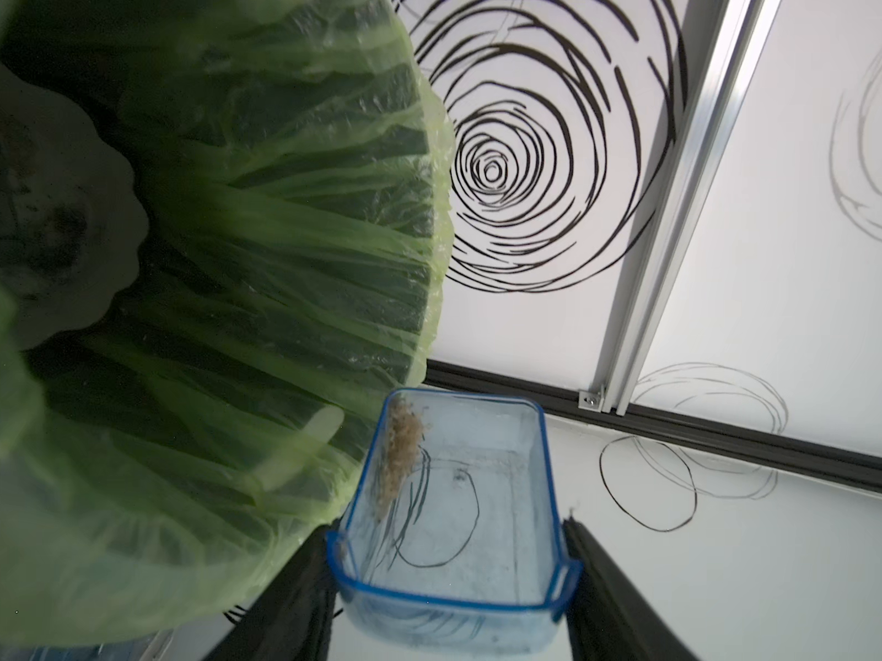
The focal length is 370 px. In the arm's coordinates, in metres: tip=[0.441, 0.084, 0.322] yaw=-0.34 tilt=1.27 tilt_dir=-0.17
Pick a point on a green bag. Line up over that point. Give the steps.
Green bag: pixel (138, 529)
Where the gripper would land: (380, 520)
Offset right in the image: about -0.033 m
Offset up in the image: about 0.016 m, ignoring height (the point only appears below the landing spot because of the viewpoint)
Image right, in the arm's axes = (cos(yaw), sin(yaw)) = (cos(-0.34), sin(-0.34)) = (0.943, -0.333)
Image up, in the arm's axes = (-sin(yaw), cos(yaw)) = (0.333, 0.943)
Move = offset right * image right + offset up * image up = -0.033 * (0.943, -0.333) + 0.016 * (0.333, 0.943) = (-0.026, 0.026) m
Target = tip + move = (0.441, 0.084) + (-0.026, 0.026) = (0.415, 0.110) m
Distance to move = sqrt((-0.026)^2 + 0.026^2) = 0.037 m
Lined up before moving (within 0.02 m)? 0.037 >= 0.02, so no
